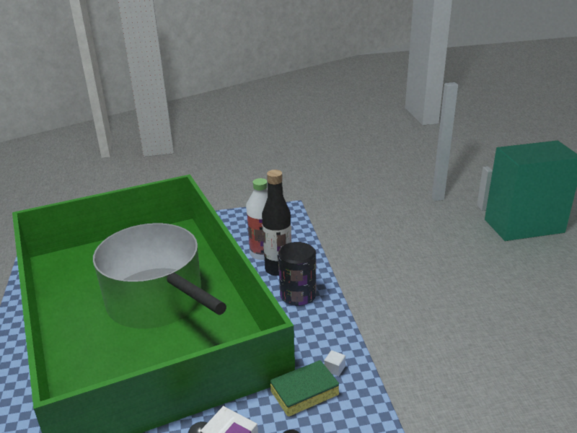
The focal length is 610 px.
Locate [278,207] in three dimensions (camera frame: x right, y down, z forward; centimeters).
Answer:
(-2.0, -1.8, 122.2)

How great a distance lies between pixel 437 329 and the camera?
7.908ft

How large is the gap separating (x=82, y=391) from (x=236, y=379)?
24.0 centimetres

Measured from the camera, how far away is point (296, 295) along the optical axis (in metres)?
1.193

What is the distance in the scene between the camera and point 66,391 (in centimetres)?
103.0

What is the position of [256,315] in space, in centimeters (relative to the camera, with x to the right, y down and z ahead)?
(-6.1, 18.6, 115.0)

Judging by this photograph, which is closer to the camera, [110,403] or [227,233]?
[110,403]

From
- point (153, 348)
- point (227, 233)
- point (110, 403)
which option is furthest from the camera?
point (227, 233)

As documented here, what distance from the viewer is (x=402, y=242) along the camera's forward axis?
294.4 cm

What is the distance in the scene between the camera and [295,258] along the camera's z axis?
3.808ft

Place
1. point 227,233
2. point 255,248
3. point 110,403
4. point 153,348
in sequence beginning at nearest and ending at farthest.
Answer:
point 110,403 → point 153,348 → point 227,233 → point 255,248

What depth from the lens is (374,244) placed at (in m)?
2.939

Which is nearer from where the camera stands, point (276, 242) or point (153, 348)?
point (153, 348)

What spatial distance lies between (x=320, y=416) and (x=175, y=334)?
33.0 centimetres

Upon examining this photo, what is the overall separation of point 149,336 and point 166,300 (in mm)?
76

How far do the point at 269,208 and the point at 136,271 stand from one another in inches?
12.92

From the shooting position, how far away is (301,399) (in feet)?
3.183

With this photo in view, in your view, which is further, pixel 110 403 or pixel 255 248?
pixel 255 248

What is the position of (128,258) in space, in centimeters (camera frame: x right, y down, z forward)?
(-33.7, 8.9, 128.3)

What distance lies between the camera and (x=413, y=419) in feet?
6.674

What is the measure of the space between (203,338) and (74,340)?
0.794 feet

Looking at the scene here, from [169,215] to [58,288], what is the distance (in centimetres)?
31.7

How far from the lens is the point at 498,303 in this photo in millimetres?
2537
